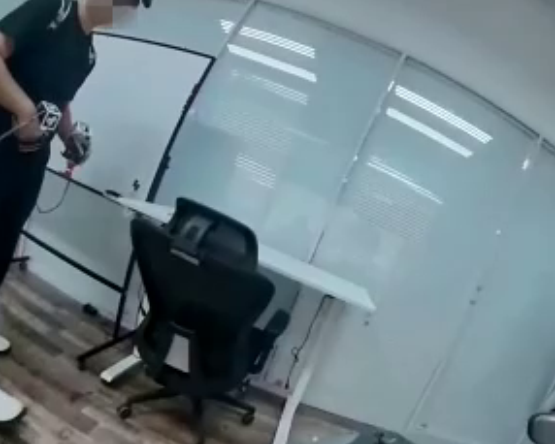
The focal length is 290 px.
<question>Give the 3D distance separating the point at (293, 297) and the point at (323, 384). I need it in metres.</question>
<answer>0.60</answer>
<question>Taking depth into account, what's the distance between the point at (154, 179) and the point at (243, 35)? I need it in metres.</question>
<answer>1.12</answer>
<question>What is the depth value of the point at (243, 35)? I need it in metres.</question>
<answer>1.97</answer>
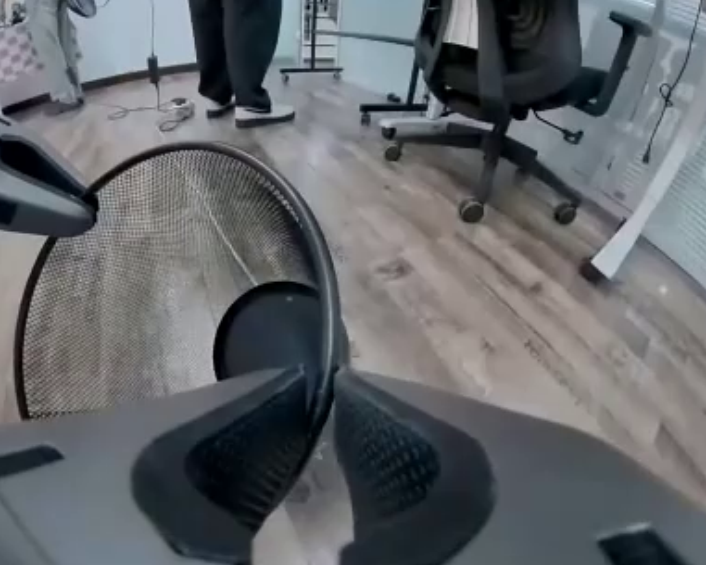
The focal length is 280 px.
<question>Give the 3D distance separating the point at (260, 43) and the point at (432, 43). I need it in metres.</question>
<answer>0.73</answer>
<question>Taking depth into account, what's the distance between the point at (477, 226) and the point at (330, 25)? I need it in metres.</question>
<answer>2.64</answer>
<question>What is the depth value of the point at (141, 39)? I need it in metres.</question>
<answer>1.74</answer>
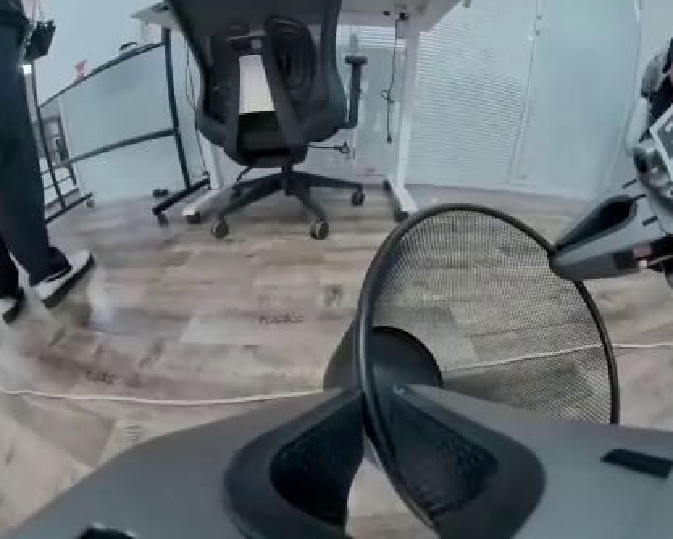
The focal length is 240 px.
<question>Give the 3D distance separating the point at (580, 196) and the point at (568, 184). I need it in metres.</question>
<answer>0.18</answer>
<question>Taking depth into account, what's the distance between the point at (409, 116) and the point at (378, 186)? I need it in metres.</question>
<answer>0.52</answer>
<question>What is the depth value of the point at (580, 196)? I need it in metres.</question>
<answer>1.29</answer>
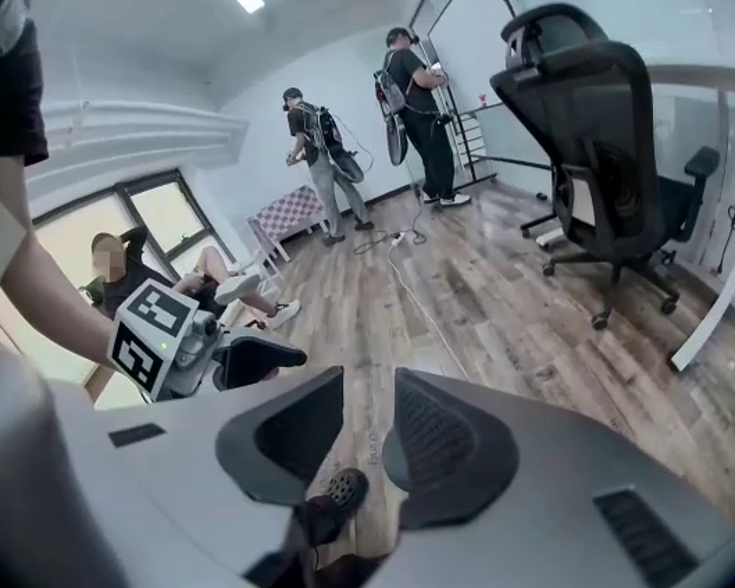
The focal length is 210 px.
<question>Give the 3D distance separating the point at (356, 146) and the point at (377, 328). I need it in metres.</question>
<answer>3.06</answer>
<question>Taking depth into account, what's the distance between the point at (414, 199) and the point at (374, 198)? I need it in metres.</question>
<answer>0.88</answer>
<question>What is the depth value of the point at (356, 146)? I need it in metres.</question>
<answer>2.86</answer>
